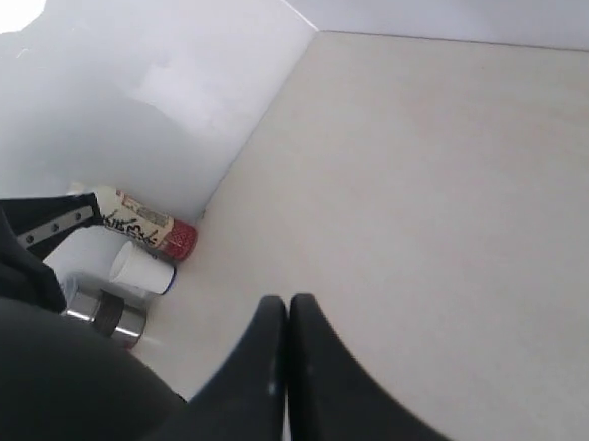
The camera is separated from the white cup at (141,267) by 0.849 meters.
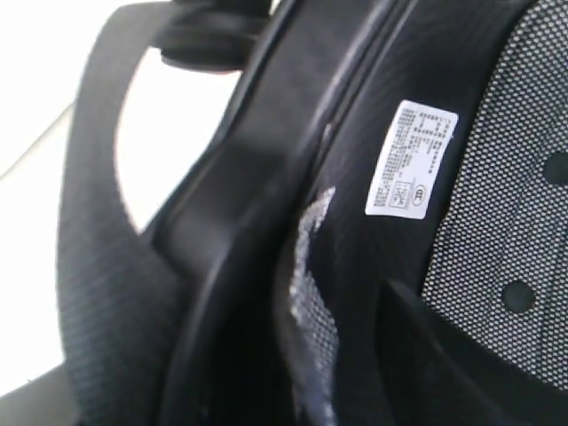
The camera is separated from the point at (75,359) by 0.067 meters.
